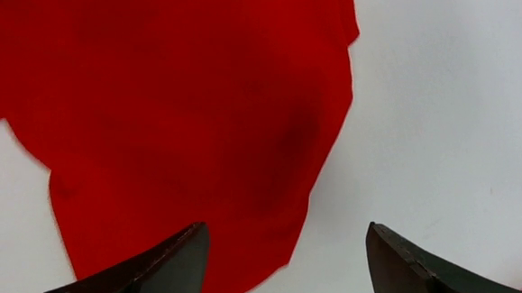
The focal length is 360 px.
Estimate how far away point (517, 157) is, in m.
0.284
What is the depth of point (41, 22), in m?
0.168
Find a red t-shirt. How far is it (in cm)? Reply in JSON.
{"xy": [180, 83], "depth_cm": 19.5}
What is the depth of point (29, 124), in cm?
18.7
